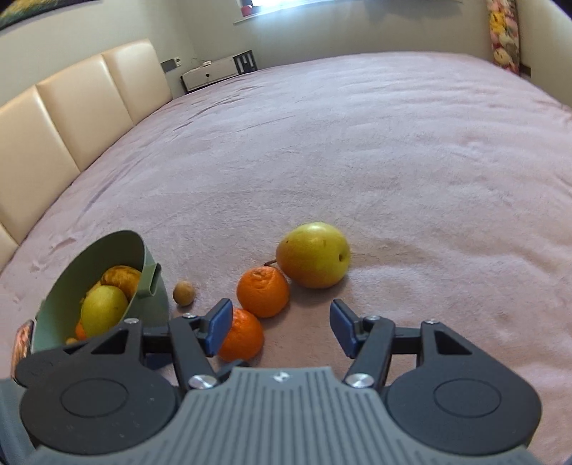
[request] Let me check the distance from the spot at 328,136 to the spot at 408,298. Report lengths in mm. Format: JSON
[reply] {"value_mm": 356}
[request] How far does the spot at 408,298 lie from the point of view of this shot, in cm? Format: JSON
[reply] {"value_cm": 21.1}
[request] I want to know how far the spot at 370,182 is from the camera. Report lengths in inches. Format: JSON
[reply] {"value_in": 13.2}
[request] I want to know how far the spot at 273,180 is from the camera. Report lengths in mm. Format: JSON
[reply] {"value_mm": 405}
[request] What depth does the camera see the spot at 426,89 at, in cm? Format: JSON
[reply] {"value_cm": 56.5}
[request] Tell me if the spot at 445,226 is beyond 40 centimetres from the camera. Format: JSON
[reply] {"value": false}
